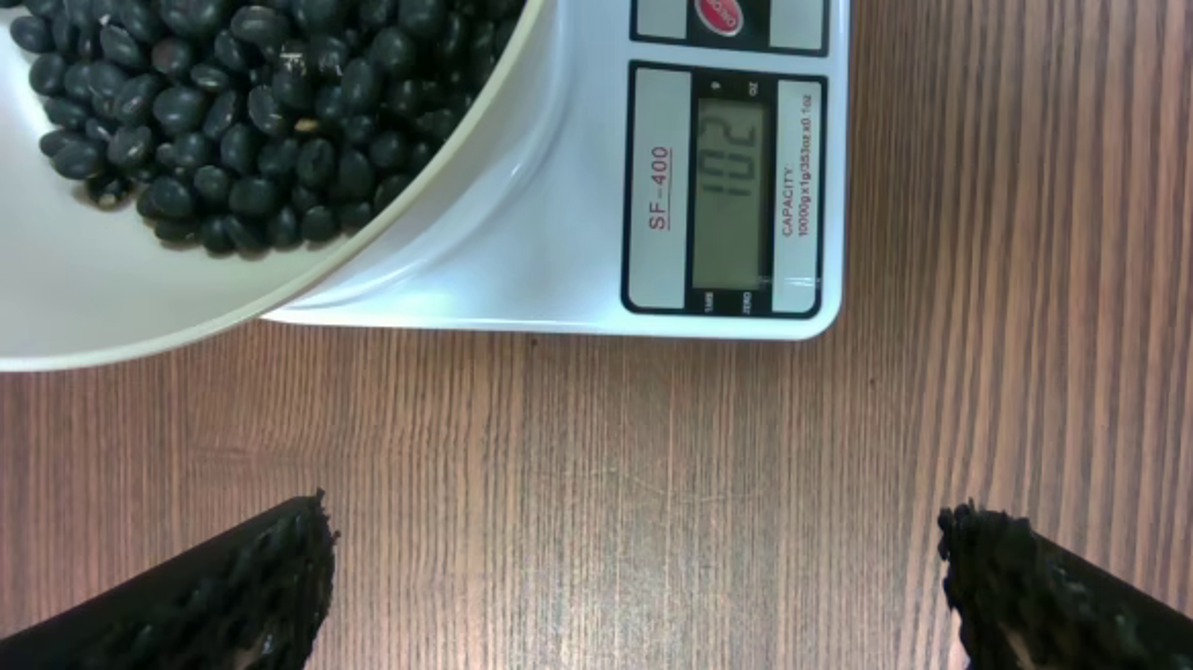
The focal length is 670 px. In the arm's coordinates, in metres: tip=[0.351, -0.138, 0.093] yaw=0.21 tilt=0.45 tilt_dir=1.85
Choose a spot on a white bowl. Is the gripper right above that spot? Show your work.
White bowl: pixel (111, 299)
Spot straight below the gripper: (664, 415)
Error right in the image: about -0.107 m
Error up in the image: about 0.033 m
Image right, in the arm's axes = (cos(yaw), sin(yaw)) = (cos(0.21), sin(0.21)) = (0.978, 0.208)
Image up, in the arm's axes = (-sin(yaw), cos(yaw)) = (-0.208, 0.978)
Move = error right * image right + error up * image up = -0.107 * (0.978, 0.208) + 0.033 * (-0.208, 0.978) = (-0.112, 0.010) m
Goal = tip + move = (0.351, -0.138) + (-0.112, 0.010) = (0.239, -0.128) m
Length of the move = sqrt((-0.112)^2 + 0.010^2) = 0.112 m
Lined up (within 0.02 m)? 0.112 >= 0.02, so no
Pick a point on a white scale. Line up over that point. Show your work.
White scale: pixel (646, 223)
Spot straight below the gripper: (664, 415)
Error right in the image: about -0.005 m
Error up in the image: about 0.054 m
Image right, in the arm's axes = (cos(yaw), sin(yaw)) = (cos(0.21), sin(0.21)) = (0.978, 0.208)
Image up, in the arm's axes = (-sin(yaw), cos(yaw)) = (-0.208, 0.978)
Move = error right * image right + error up * image up = -0.005 * (0.978, 0.208) + 0.054 * (-0.208, 0.978) = (-0.016, 0.052) m
Goal = tip + move = (0.351, -0.138) + (-0.016, 0.052) = (0.335, -0.086) m
Length of the move = sqrt((-0.016)^2 + 0.052^2) = 0.054 m
Lined up before moving (within 0.02 m)? 0.054 >= 0.02, so no
